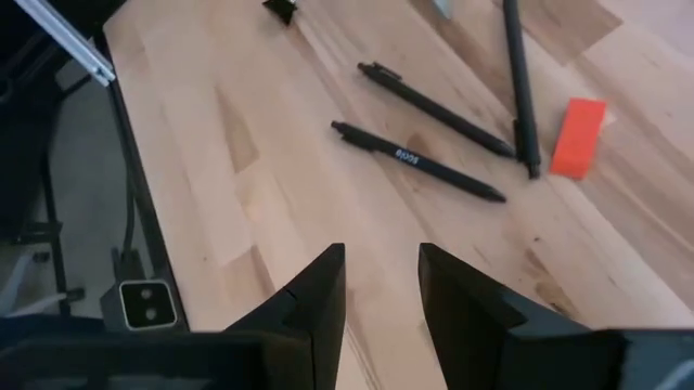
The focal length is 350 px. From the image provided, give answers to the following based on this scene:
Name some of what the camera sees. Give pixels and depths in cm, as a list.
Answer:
- red eraser (576,138): 20.6 cm

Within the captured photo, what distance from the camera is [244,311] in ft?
0.928

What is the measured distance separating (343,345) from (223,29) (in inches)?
13.42

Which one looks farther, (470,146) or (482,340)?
(470,146)

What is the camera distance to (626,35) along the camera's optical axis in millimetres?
220

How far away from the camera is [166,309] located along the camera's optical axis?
0.292 m

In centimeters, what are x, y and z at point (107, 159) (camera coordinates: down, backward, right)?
(-18.4, -181.1, -128.2)

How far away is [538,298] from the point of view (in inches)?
8.08

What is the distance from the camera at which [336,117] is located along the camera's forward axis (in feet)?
0.960

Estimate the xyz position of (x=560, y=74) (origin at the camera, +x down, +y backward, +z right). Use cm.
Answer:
(-8.0, -23.0, 13.6)

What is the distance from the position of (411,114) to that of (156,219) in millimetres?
271

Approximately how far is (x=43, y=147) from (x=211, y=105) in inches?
96.50

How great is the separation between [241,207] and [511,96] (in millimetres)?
232

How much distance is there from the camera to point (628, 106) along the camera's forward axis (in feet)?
0.689

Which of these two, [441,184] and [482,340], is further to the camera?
[441,184]

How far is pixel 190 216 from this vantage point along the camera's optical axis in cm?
33.3

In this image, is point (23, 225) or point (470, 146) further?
point (23, 225)

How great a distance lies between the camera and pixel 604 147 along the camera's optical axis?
0.210 m
